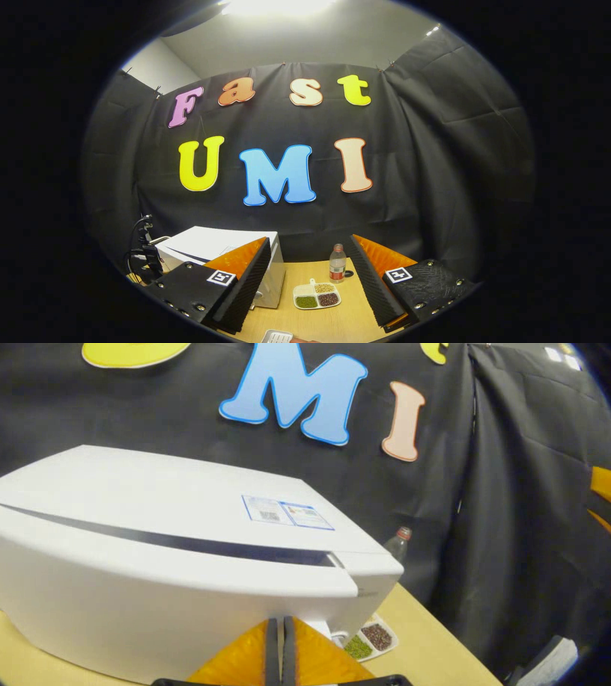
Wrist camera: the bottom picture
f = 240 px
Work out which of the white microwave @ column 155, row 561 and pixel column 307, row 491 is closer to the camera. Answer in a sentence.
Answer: The white microwave @ column 155, row 561 is in front.
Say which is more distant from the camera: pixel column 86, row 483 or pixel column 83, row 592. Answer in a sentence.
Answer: That would be pixel column 86, row 483.
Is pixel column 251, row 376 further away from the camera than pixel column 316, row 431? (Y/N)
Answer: N
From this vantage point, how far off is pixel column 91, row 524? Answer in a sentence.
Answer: The depth is 0.118 m.
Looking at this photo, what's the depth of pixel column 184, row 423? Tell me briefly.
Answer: 0.449 m.
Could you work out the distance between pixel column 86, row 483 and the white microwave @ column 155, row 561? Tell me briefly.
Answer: Looks like 0.151 m.
